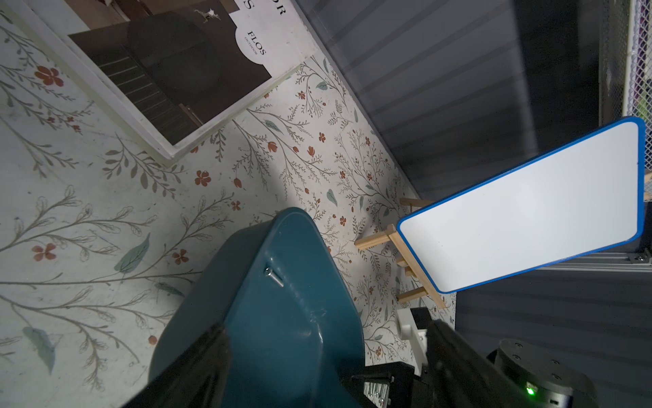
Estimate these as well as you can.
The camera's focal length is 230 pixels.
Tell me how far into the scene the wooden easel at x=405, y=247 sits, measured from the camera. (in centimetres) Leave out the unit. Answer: 37.4
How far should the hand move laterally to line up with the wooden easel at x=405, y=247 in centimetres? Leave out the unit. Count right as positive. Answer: 13.1
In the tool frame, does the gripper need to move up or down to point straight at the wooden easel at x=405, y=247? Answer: down
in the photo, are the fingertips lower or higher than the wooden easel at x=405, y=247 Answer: lower
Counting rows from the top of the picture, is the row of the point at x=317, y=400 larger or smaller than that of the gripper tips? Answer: larger
